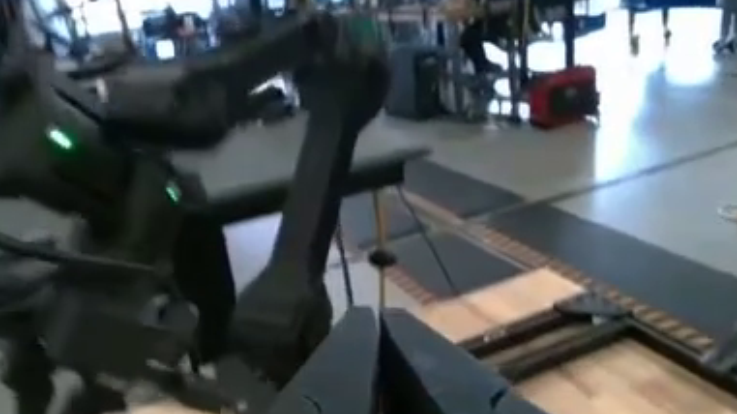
Depth reading at pixel (654,296)?
246 cm
Say the depth of pixel (596,180).
371 cm
Quick check: how far is pixel (434,171) from pixel (461,200)?
58 cm
Please report the distance between the lens and pixel (171,146).
39 cm
If you measured from the camera, would pixel (434,171) or pixel (414,82) be closer?
pixel (434,171)
